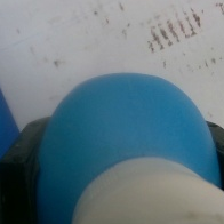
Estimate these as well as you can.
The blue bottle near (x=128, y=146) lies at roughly 7.6 cm from the camera.
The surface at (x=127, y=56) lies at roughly 30.8 cm from the camera.
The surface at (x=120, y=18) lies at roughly 30.3 cm from the camera.
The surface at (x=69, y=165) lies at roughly 7.7 cm from the camera.
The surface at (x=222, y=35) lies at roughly 32.0 cm from the camera.
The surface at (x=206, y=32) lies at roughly 31.8 cm from the camera.
